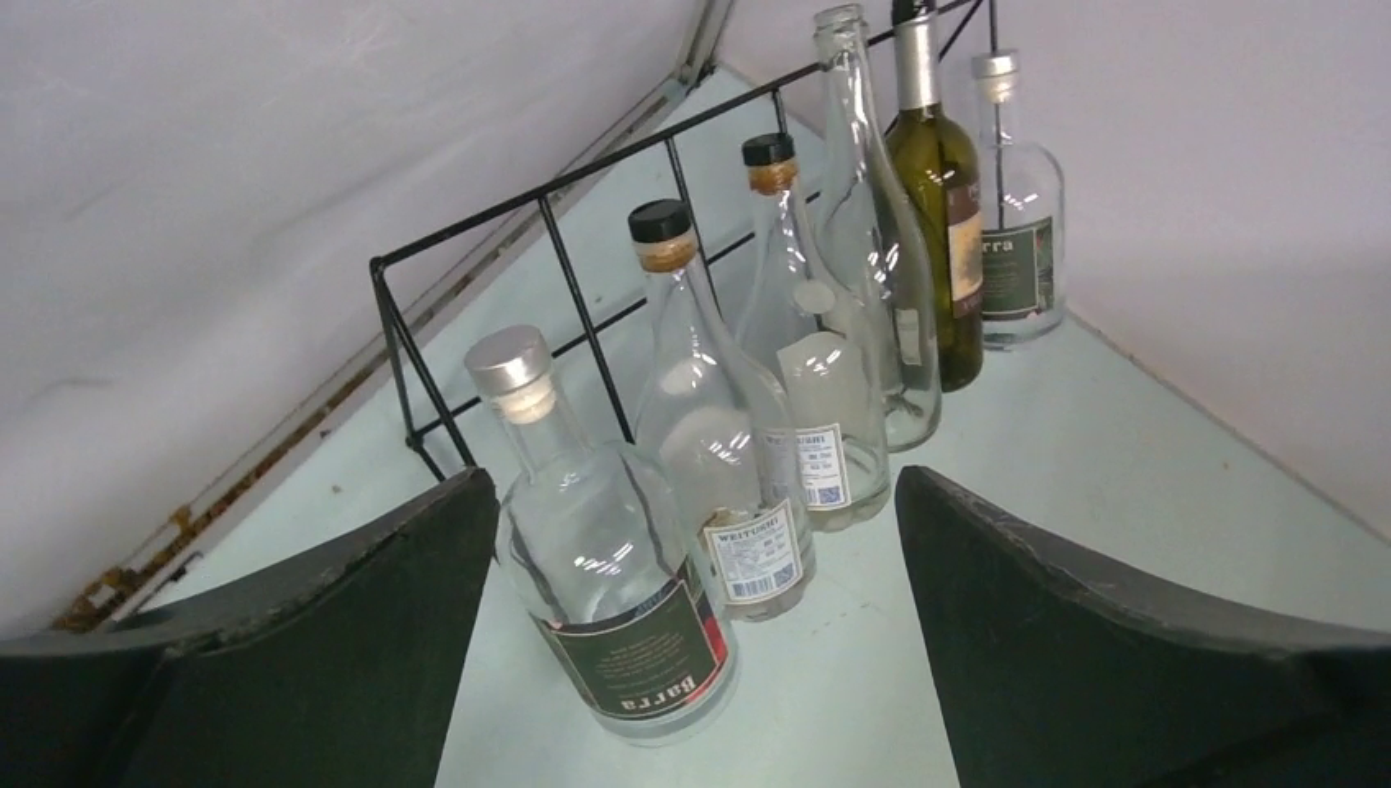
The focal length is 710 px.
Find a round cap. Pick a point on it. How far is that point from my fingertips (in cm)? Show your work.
Where the fingertips would meet: at (689, 479), depth ≈ 14.9 cm
Round cap: at (658, 220), depth ≈ 31.2 cm
Forward = object depth - fingertip depth = 31.2 - 14.9 = 16.3 cm
Right of the fingertips ≈ -1.6 cm
Down from the fingertips ≈ -9.5 cm
Total distance = sqrt(forward^2 + right^2 + down^2) = sqrt(16.3^2 + (-1.6)^2 + (-9.5)^2) = 18.9 cm
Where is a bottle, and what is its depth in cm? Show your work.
Position in the image: (596, 545)
Opposite edges: (511, 582), (669, 485)
Size in pixels = sqrt((669 - 511)^2 + (582 - 485)^2) = 185 px
Actual size ≈ 8.5 cm
Depth = focal length * actual size / size in pixels = 710 * 8.5 / 185 = 32.6 cm
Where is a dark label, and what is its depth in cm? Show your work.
Position in the image: (645, 657)
Opposite edges: (573, 679), (718, 621)
Size in pixels = sqrt((718 - 573)^2 + (679 - 621)^2) = 156 px
Actual size ≈ 7.6 cm
Depth = focal length * actual size / size in pixels = 710 * 7.6 / 156 = 34.6 cm
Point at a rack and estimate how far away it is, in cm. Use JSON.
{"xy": [538, 196], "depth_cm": 32.6}
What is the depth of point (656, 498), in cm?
32.8
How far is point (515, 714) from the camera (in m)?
0.416
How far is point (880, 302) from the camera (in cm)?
47.0
